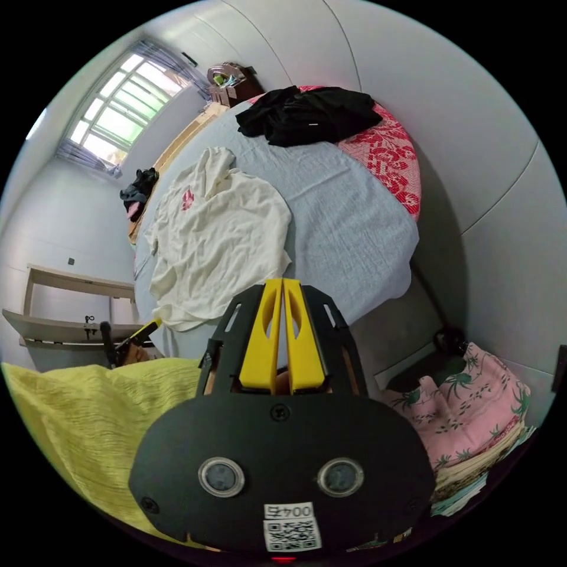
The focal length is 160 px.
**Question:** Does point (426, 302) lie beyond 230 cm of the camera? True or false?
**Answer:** False

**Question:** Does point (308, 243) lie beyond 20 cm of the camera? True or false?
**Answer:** True

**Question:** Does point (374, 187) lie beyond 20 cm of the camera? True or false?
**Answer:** True

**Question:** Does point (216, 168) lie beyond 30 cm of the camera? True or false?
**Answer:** True

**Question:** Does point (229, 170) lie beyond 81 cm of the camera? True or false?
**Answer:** False

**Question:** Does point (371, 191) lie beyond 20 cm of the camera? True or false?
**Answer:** True

